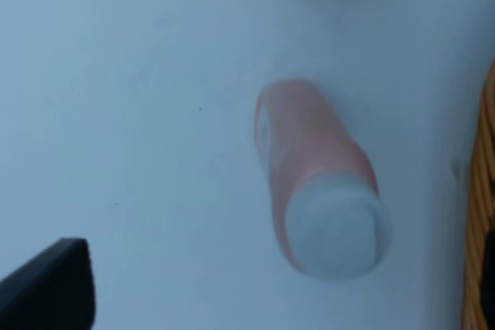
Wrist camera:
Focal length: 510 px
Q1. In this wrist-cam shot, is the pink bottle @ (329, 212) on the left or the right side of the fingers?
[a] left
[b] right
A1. b

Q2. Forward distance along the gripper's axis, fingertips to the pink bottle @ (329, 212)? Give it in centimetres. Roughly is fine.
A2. 2 cm

